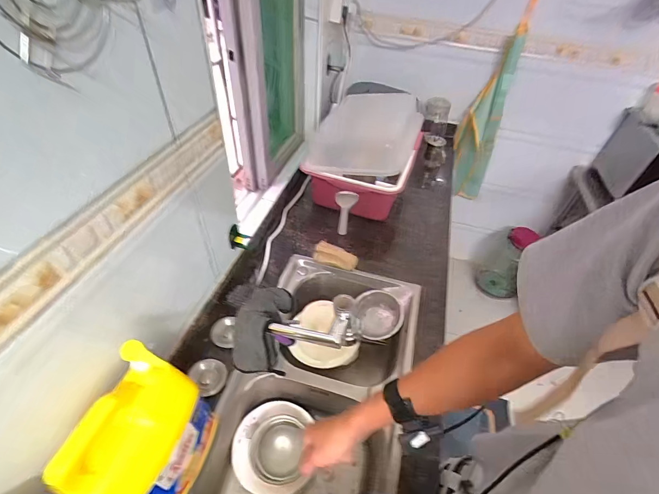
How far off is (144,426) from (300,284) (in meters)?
0.636

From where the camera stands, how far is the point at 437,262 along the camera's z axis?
1.091m

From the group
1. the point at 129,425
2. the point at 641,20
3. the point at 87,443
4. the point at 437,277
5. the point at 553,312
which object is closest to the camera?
the point at 553,312

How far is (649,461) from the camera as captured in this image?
19.1cm

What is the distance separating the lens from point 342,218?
1169mm

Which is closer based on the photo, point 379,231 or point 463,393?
point 463,393

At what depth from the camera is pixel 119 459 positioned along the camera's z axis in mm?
444

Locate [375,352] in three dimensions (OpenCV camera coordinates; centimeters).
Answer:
(14.6, 33.2, 102.6)

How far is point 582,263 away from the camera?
0.308 m

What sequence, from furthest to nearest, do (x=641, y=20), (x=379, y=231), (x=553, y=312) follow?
(x=641, y=20)
(x=379, y=231)
(x=553, y=312)

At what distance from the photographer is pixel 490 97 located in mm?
1749

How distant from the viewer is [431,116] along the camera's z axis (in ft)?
6.146

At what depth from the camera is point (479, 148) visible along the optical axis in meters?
1.979

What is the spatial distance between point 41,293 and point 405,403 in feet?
1.660

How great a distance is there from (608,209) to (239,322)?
0.534 metres

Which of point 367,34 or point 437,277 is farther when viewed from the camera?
point 367,34

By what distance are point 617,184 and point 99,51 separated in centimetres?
192.0

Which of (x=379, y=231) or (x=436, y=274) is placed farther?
(x=379, y=231)

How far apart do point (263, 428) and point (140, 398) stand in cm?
37.7

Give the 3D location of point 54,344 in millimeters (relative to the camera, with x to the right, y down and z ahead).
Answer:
(-378, 135, 464)

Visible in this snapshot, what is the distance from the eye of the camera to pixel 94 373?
1.743 feet

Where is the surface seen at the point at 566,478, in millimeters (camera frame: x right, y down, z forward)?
(199, 194, 268)

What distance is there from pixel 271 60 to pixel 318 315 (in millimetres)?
1138
